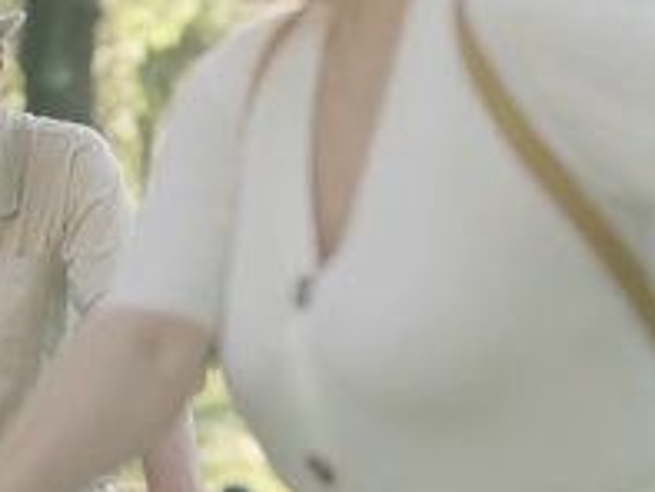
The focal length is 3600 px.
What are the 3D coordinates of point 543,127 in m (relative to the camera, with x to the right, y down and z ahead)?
(0.19, -0.11, 3.23)

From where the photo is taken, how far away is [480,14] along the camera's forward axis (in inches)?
129

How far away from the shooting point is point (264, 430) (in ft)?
11.3

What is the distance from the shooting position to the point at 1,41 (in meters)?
6.14

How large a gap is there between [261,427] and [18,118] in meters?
2.81

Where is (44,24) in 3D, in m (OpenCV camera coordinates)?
(-1.27, -0.99, 16.14)

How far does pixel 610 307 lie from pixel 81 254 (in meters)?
2.77

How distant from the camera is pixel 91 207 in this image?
5933 millimetres

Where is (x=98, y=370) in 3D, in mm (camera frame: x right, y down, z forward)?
(-227, 123, 3568)

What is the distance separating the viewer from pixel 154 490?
5638 millimetres

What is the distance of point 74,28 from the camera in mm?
16149

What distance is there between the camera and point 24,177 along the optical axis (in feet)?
19.9

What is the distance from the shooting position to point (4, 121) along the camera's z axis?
6147 millimetres

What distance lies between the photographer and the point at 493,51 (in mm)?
3250
